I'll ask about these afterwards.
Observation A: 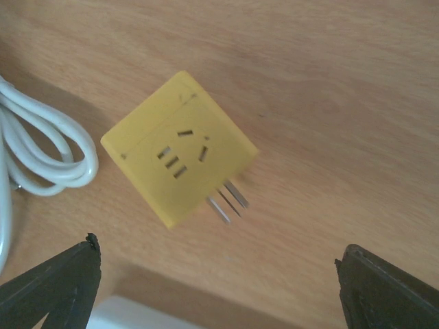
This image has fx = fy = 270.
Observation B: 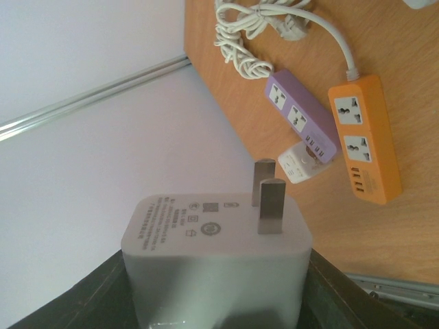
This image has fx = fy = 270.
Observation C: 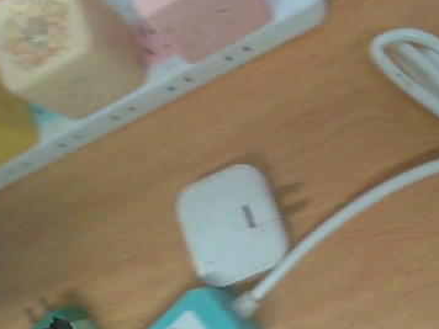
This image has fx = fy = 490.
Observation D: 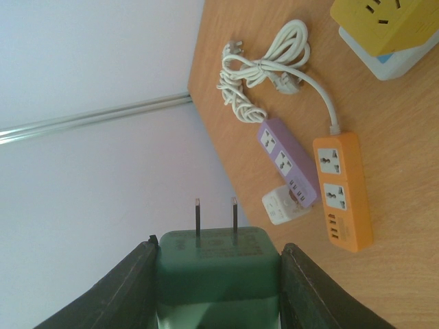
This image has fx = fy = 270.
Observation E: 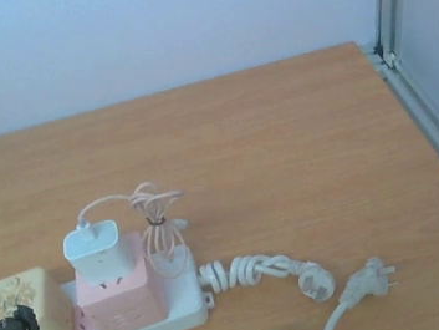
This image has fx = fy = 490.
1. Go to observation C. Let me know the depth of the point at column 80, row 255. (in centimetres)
34
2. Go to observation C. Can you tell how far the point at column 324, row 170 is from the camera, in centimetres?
29
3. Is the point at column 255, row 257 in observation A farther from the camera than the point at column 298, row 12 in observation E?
no
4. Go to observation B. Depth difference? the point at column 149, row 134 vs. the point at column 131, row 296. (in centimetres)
67
